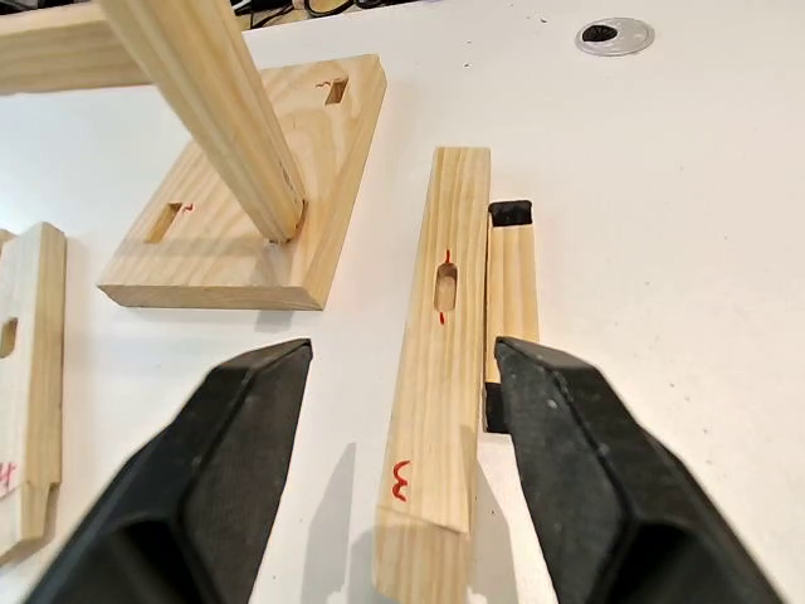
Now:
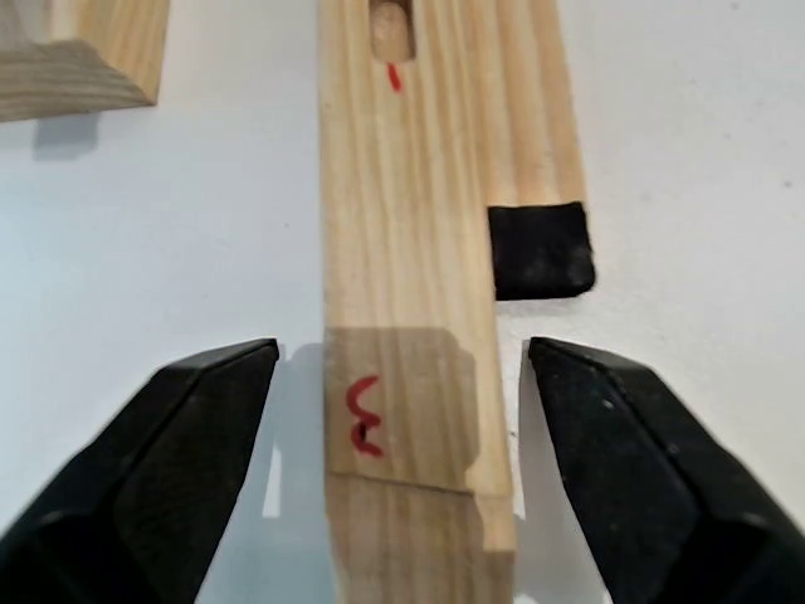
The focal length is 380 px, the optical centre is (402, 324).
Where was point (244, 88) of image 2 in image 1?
[369, 306]
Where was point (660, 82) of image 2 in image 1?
[598, 322]
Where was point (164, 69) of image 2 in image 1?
[330, 293]
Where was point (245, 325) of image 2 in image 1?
[350, 434]
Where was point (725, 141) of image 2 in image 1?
[637, 359]
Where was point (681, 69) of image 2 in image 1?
[611, 316]
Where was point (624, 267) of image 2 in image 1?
hidden
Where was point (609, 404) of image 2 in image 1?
on the gripper
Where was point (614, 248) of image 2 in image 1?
hidden
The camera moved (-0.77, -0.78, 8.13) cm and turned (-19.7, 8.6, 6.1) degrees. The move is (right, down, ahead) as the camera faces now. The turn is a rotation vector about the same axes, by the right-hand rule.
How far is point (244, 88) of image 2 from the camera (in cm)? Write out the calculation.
Same point in image 1: (369, 306)
Lens distortion: small
With the camera's turn undone = (369, 306) rotated by (19.7, -8.6, -6.1) degrees = (295, 172)
Disparity in y = 172 - 88 = 84 px
Pixels from centre = 172 - 324 = -152 px
Depth = (focal length * move down - pixels from centre * move ahead) / disparity = (380 * (-0.78) - (-152) * 8.13) / 84 = (-296.4 - (-1235.76)) / 84 = 939.36 / 84 = 11.2 cm
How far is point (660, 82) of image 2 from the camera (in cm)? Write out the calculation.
Same point in image 1: (598, 322)
Lens distortion: small
With the camera's turn undone = (598, 322) rotated by (19.7, -8.6, -6.1) degrees = (533, 172)
Disparity in x = 533 - 660 = -127 px
Pixels from centre = 533 - 402 = 131 px
Depth = (focal length * move right - pixels from centre * move ahead) / disparity = (380 * (-0.77) - 131 * 8.13) / (-127) = (-292.6 - 1065.03) / (-127) = -1357.63 / (-127) = 10.7 cm
